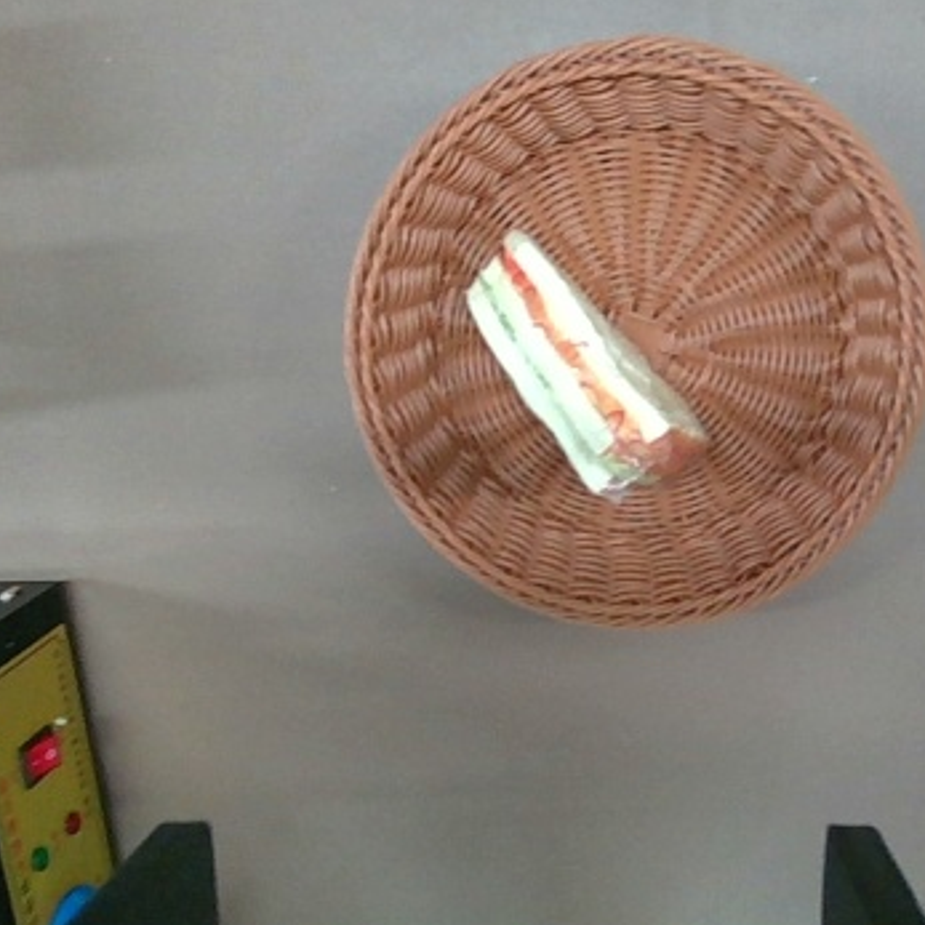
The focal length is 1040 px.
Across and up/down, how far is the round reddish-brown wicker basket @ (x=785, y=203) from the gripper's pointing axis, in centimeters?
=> 11 centimeters right / 15 centimeters up
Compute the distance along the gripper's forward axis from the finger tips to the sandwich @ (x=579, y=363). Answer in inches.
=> 13 inches
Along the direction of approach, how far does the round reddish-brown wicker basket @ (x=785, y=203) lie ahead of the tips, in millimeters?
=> 397 millimeters
